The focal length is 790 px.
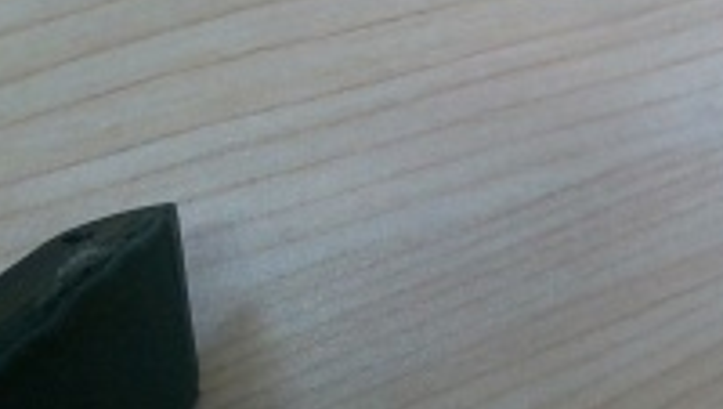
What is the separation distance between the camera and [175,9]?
12.7 centimetres

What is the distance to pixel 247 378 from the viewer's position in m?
0.104

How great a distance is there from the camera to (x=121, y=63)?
4.91 inches

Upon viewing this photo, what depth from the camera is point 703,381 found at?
0.311ft

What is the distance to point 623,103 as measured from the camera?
109 mm

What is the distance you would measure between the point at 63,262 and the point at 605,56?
0.077 metres

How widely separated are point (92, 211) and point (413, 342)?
0.158ft

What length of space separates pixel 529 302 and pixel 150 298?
4.6 centimetres

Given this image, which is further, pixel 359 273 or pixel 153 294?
pixel 359 273

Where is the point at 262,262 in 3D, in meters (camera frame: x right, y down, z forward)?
(-0.013, 0.008, 0.109)

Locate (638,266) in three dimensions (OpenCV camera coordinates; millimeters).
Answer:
(37, 8, 99)

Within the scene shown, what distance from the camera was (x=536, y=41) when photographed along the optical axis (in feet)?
0.378

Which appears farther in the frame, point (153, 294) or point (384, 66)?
point (384, 66)

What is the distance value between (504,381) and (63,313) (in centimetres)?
5.3

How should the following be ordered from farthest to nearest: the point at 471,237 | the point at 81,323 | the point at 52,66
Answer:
1. the point at 52,66
2. the point at 471,237
3. the point at 81,323

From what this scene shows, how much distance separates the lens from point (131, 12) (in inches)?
5.06

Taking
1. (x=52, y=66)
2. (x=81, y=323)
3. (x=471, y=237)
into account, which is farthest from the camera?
(x=52, y=66)

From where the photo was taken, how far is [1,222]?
11.7cm

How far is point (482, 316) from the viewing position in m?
0.100

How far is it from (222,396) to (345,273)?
0.86 inches

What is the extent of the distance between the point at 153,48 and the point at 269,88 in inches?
0.77

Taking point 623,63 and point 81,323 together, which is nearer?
point 81,323

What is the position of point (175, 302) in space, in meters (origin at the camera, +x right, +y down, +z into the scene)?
(-0.019, 0.010, 0.087)
